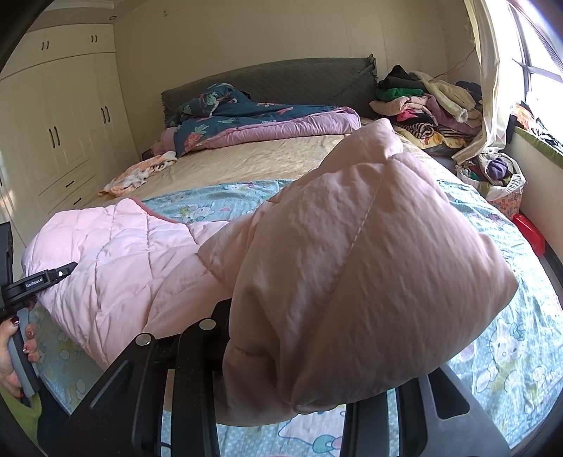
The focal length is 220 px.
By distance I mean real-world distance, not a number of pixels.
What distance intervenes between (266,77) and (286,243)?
2.06 metres

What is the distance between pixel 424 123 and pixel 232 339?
169.0cm

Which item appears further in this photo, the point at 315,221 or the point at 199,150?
the point at 199,150

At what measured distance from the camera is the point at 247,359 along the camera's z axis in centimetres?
6.3

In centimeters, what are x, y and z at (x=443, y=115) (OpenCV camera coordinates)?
(117.8, -83.2, 104.9)

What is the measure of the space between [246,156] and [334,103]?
1.19 m

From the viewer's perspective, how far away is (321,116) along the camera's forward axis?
3.693 ft

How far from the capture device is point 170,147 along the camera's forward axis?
4.374 feet

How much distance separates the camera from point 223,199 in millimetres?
587

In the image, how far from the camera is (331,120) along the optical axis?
43.28 inches

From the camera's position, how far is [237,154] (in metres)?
1.02

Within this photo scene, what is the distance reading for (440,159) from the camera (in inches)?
46.42

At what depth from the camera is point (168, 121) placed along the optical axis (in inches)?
61.14

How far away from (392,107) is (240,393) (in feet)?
5.76

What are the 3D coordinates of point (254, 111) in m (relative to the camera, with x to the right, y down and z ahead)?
(-0.169, -0.799, 1.273)

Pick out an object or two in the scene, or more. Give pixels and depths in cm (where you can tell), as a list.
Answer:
- dark green headboard (281, 84): 159.2 cm
- bed (246, 158): 92.6 cm
- floral teal duvet (225, 116): 130.1 cm
- cartoon-print blue sheet (520, 316)
- orange-and-white cloth (140, 172): 101.0 cm
- cream wardrobe (63, 133)

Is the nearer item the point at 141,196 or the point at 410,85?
the point at 141,196

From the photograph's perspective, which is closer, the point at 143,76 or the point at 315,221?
the point at 315,221
